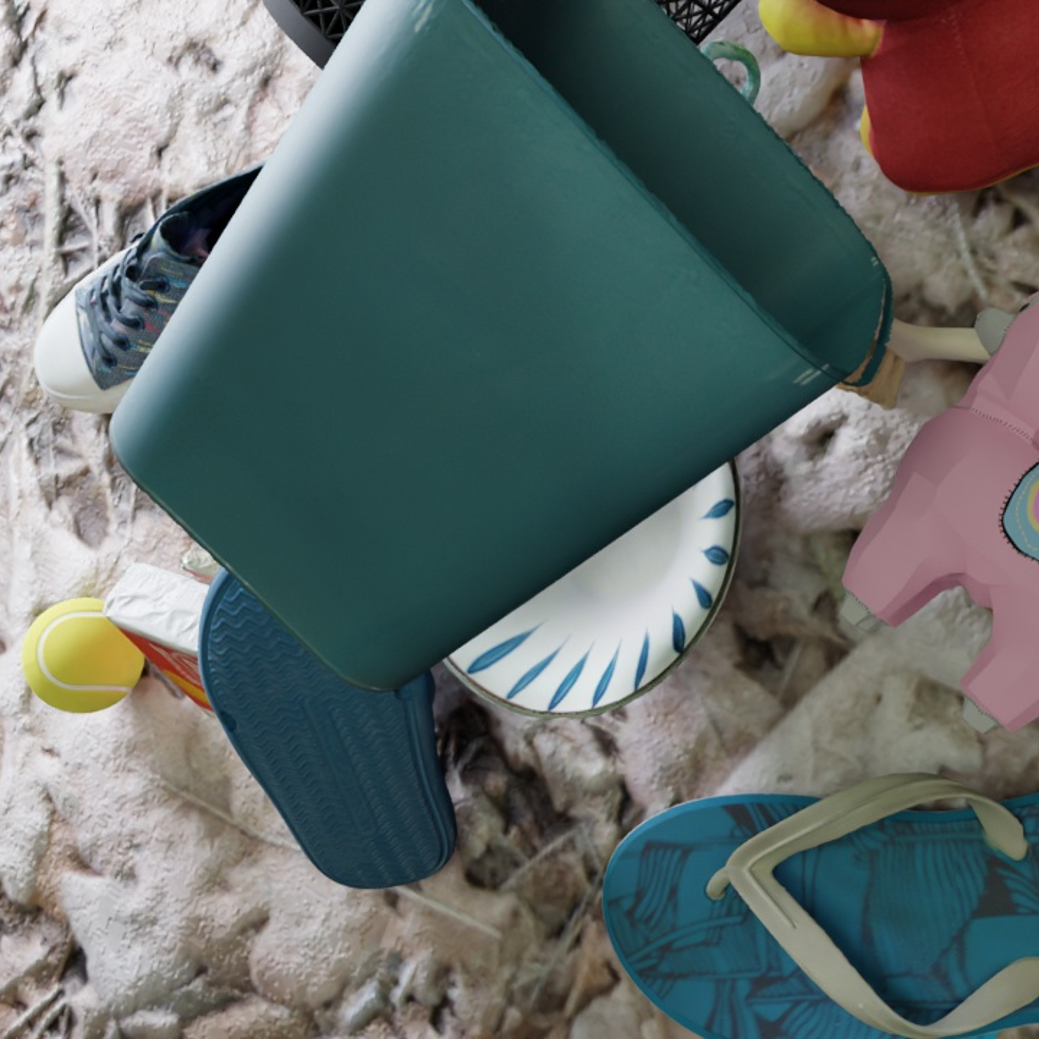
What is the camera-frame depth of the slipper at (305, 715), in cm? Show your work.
Opposite edges: (222, 569), (429, 876)
Physical size across the line of sight ≈ 17.9 cm
Size in pixels = √((429 - 222)² + (876 - 569)²) = 370 px
Focal length ≈ 1320 px
Distance from the camera = focal length · physical size / size in pixels = 1320 · 17.9 / 370 = 63.9 cm
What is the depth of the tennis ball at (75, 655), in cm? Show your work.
Opposite edges: (20, 659), (145, 659)
Physical size across the line of sight ≈ 7.1 cm
Size in pixels = 145 - 20 = 125 px
Distance from the camera = focal length · physical size / size in pixels = 1320 · 7.1 / 125 = 75.0 cm
